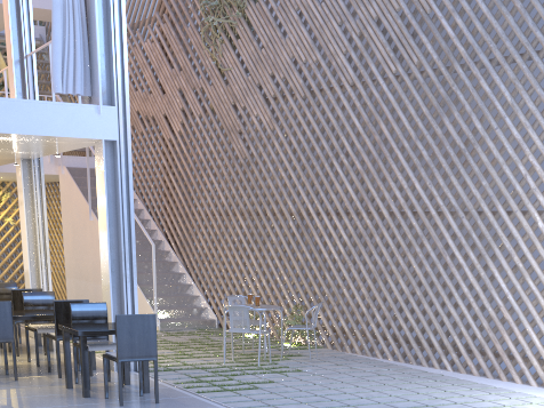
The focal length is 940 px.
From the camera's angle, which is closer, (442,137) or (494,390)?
(494,390)

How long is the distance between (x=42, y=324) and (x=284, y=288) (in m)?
2.01

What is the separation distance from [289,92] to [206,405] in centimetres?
334

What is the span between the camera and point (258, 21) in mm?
7551

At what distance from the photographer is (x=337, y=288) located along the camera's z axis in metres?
6.70

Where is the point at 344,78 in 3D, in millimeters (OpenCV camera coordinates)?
(472, -742, 6688)

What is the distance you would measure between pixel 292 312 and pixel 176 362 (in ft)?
4.23

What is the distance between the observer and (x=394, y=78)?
20.6 feet

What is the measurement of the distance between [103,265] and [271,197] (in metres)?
2.11

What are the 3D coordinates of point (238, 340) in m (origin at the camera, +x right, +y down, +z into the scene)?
(-0.26, 0.98, 7.18)

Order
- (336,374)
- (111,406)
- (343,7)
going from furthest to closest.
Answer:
(343,7) → (336,374) → (111,406)

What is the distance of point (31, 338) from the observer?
7.08 metres

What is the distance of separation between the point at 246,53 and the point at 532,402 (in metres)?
3.94

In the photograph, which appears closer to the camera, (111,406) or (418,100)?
(111,406)

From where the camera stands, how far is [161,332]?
25.1 ft

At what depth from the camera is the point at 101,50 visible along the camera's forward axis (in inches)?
219

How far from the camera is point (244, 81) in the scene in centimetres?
770

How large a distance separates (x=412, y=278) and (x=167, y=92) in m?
3.44

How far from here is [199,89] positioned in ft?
27.1

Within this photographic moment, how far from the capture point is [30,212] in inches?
284

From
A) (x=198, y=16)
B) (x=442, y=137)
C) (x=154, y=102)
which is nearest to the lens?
(x=442, y=137)

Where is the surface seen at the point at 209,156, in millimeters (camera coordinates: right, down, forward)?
(-490, -333, 8126)

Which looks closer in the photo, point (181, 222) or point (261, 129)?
point (261, 129)
